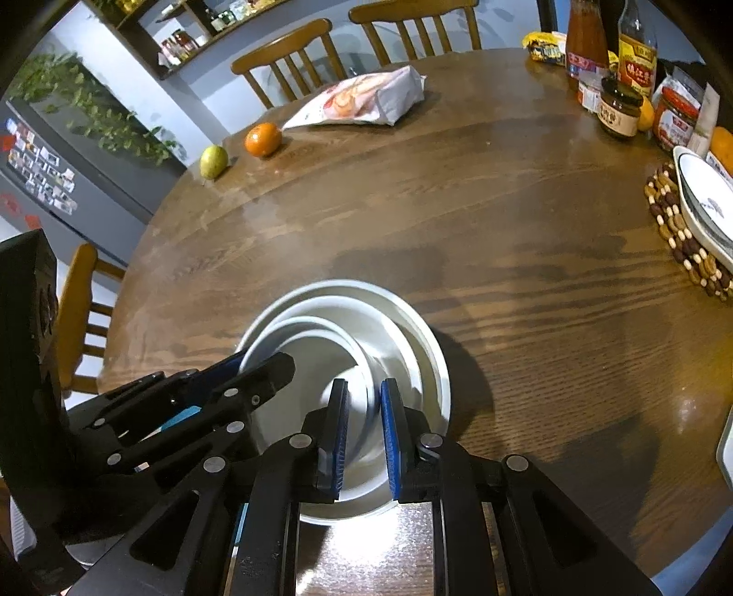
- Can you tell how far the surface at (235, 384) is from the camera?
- Seen from the camera, the surface at (235, 384) lies at a depth of 119 millimetres.
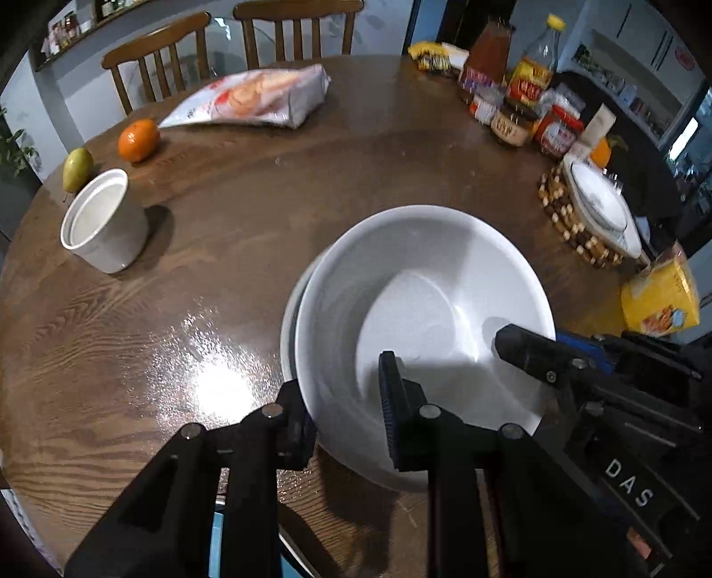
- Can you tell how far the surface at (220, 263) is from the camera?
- Seen from the camera, the surface at (220, 263) lies at a depth of 199 millimetres.
